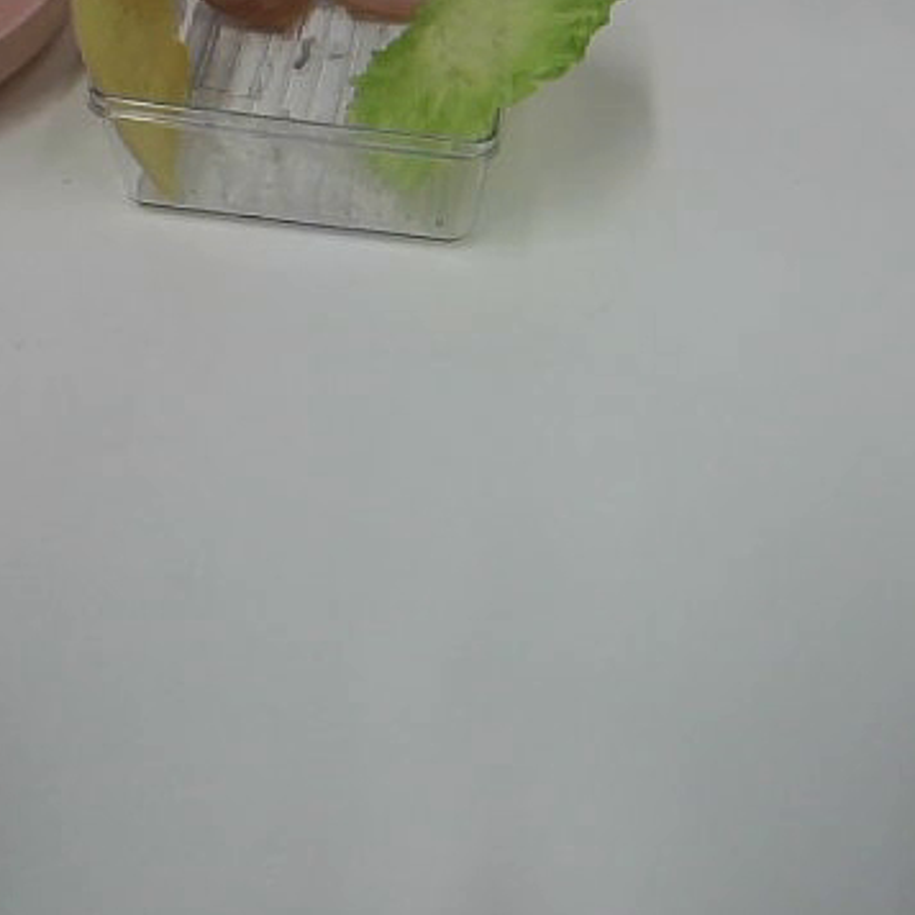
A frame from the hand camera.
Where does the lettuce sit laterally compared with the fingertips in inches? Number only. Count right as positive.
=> 0.8
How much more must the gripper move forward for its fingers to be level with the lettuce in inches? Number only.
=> 13.7
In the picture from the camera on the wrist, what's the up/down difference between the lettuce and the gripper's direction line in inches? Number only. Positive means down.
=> -2.1
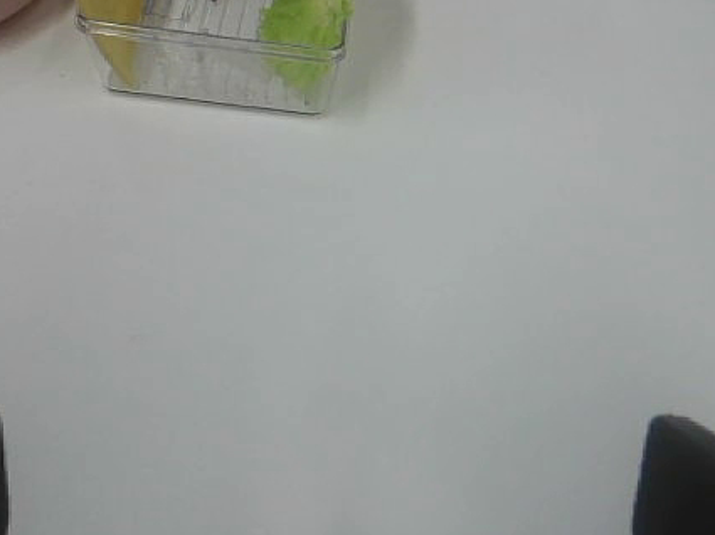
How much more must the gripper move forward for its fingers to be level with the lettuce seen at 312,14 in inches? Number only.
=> 13.5
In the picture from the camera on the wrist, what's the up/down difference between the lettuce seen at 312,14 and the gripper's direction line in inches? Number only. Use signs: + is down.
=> -1.3
